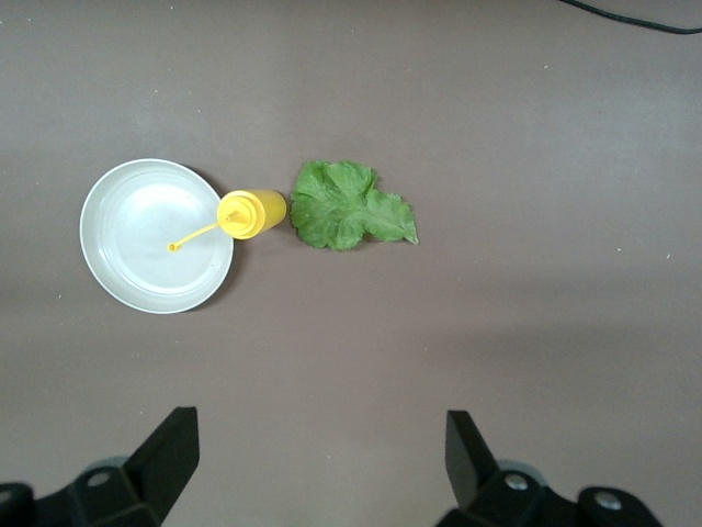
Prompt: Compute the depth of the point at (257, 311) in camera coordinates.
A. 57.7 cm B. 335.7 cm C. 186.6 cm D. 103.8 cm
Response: A

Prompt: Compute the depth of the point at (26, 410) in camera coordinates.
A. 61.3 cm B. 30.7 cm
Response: A

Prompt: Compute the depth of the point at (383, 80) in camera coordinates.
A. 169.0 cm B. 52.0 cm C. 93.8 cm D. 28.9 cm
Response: B

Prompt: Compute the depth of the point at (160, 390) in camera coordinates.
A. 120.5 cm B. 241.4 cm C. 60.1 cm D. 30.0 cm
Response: C

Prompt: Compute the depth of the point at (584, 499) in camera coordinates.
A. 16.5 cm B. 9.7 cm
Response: B

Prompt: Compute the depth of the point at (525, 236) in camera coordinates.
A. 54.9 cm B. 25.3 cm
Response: A

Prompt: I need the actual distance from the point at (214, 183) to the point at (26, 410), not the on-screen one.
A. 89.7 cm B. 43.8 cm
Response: B

